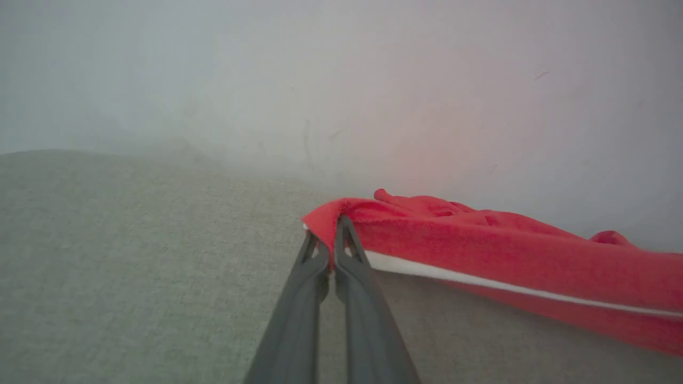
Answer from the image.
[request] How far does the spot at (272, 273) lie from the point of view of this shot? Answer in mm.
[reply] The estimated depth of the spot at (272, 273) from the camera is 183 millimeters.
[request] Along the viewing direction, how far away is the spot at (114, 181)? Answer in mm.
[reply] The camera is separated from the spot at (114, 181) by 224 millimeters.
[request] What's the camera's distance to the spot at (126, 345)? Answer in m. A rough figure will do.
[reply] The range from the camera to the spot at (126, 345) is 0.13 meters.
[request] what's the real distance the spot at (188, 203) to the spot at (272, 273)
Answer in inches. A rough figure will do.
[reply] Straight-line distance, the spot at (188, 203) to the spot at (272, 273): 4 inches.
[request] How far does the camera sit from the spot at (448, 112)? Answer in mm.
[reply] The spot at (448, 112) lies at roughly 305 millimeters from the camera.
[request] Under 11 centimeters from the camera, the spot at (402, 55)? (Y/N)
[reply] N
